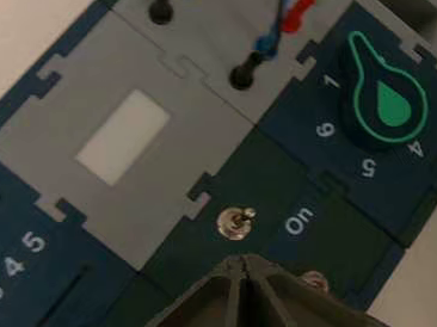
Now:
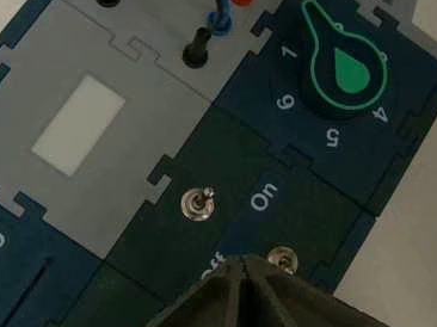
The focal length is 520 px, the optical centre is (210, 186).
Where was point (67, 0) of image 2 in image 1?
[121, 14]
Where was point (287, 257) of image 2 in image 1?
[318, 281]
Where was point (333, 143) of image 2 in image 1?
[369, 173]
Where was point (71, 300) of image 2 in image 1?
[104, 309]
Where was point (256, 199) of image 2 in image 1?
[291, 223]
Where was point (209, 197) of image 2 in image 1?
[248, 217]
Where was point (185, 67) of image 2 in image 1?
[231, 88]
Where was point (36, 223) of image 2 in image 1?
[75, 230]
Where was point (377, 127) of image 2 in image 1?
[413, 160]
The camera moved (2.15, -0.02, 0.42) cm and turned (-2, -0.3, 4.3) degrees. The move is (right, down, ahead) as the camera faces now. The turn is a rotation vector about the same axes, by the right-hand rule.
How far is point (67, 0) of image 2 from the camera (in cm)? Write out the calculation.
Match in image 1: (121, 14)
Lens distortion: small
Without the rotation = (121, 14) rotated by (2, 0.3, -4.3) degrees = (109, 1)
Shift in x = 109 - 67 = 42 px
Pixels from centre = 109 - 210 = -101 px
Depth = (focal length · move right - pixels from centre · move ahead) / shift = (520 · 2.15 - (-101) · 0.42) / 42 = (1118 - (-42.42)) / 42 = 1160.42 / 42 = 27.6 cm
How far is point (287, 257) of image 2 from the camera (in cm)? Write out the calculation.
Match in image 1: (318, 281)
Lens distortion: small
Without the rotation = (318, 281) rotated by (2, 0.3, -4.3) degrees = (326, 254)
Shift in x = 326 - 287 = 39 px
Pixels from centre = 326 - 210 = 116 px
Depth = (focal length · move right - pixels from centre · move ahead) / shift = (520 · 2.15 - 116 · 0.42) / 39 = (1118 - 48.72) / 39 = 1069.28 / 39 = 27.4 cm
